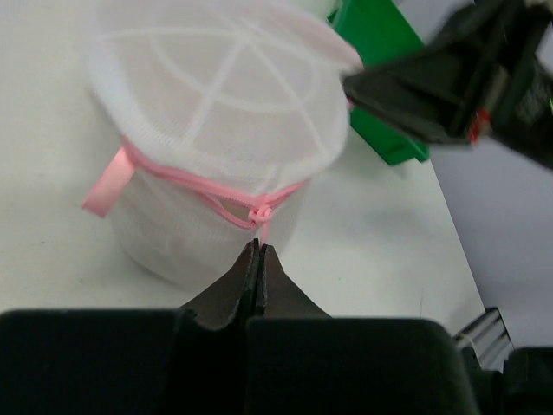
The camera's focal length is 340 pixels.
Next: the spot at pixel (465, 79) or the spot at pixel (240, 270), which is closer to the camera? the spot at pixel (240, 270)
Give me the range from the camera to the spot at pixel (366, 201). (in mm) 502 mm
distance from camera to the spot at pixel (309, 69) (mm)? 200 mm
